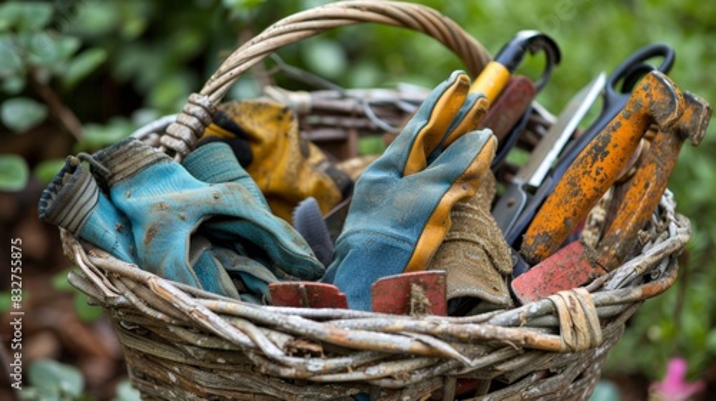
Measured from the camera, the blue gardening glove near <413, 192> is 942 mm away.
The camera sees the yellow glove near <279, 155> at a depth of 1133 mm.
